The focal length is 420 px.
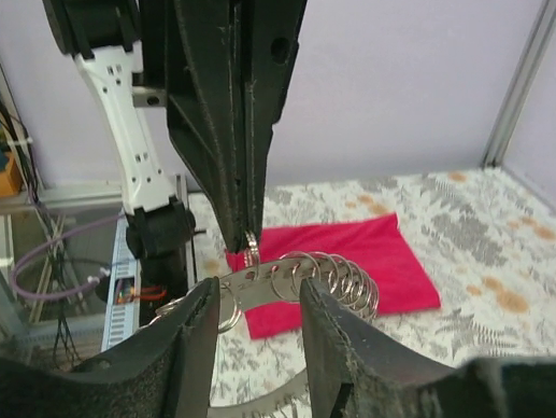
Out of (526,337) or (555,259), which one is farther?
(555,259)

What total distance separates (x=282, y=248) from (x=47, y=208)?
0.469 metres

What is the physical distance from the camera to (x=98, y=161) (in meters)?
0.835

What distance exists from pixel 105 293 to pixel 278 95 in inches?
21.50

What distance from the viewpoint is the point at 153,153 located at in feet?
1.741

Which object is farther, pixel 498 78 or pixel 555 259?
pixel 498 78

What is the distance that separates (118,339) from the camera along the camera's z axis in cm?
55.0

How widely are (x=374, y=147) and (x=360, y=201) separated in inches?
7.07

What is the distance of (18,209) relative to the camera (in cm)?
78.0

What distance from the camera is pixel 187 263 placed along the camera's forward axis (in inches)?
26.63

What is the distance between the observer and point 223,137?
168 millimetres

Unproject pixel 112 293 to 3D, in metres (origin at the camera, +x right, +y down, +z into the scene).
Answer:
(-0.250, 0.127, 0.619)

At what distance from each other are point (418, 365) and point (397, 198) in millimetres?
815

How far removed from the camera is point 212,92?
0.164 metres

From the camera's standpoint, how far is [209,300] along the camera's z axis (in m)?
0.118

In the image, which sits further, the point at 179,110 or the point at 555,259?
the point at 555,259

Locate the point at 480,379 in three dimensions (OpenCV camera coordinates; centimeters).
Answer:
(1.6, 1.4, 3.3)
